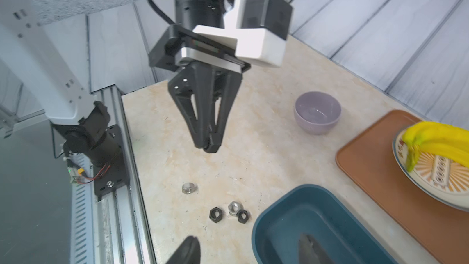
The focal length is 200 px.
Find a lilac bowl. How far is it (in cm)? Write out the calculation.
Pixel: (317, 113)
Endpoints: (303, 129), (329, 94)
Size in the image = √((329 − 303)² + (129 − 94)²) = 44 px
Real size ≈ 11.1 cm
Depth = focal length × real size / size in the image = 200 × 11.1 / 44 = 50.5 cm
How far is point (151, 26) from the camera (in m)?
0.626
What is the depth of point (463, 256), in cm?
32.1
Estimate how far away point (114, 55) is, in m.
0.626
